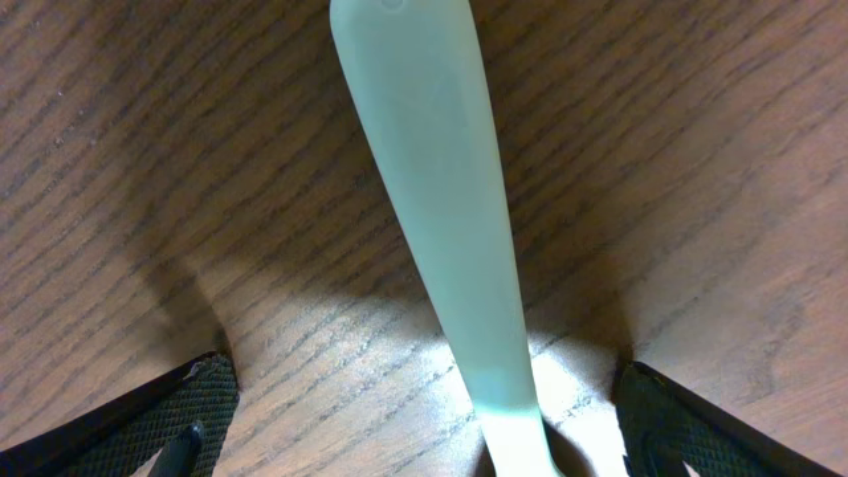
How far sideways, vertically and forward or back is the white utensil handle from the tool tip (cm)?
Left: 0.2 centimetres, up: 7.0 centimetres, forward: 0.6 centimetres
